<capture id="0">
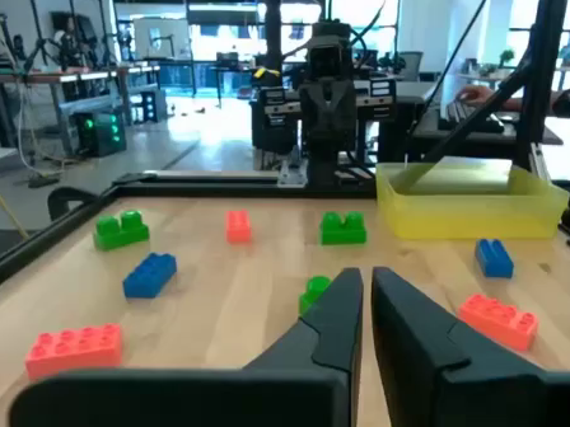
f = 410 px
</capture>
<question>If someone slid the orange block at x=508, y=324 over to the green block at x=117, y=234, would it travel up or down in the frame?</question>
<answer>Up.</answer>
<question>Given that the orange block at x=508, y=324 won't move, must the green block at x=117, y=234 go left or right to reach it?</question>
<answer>Right.</answer>
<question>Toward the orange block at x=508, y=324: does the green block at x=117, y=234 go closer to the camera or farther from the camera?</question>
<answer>Closer.</answer>
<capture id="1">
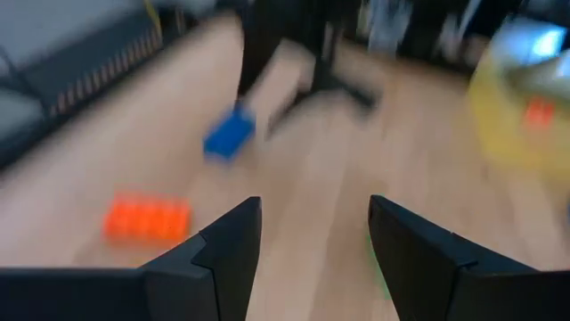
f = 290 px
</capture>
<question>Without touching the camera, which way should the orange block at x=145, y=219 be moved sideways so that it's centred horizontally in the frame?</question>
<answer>Right.</answer>
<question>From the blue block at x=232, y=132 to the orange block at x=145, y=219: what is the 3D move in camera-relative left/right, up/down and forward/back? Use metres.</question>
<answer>Left 0.056m, down 0.078m and back 0.079m.</answer>
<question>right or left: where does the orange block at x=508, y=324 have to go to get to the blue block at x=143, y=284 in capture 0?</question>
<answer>Left.</answer>
